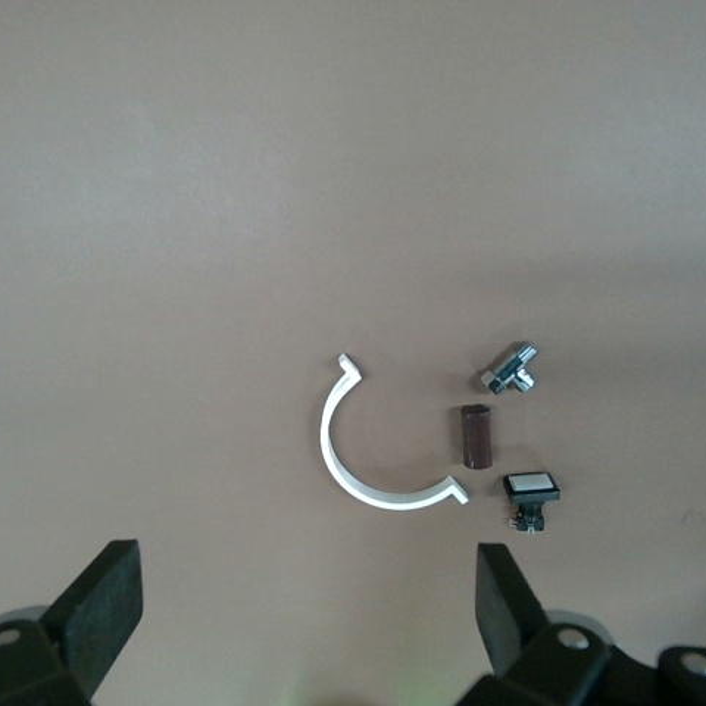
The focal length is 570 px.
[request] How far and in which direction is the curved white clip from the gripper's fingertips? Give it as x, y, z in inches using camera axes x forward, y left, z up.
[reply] [17.1, -2.3, -3.4]
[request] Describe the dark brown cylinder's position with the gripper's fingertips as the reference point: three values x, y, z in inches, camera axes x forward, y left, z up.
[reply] [15.8, -5.5, 0.3]
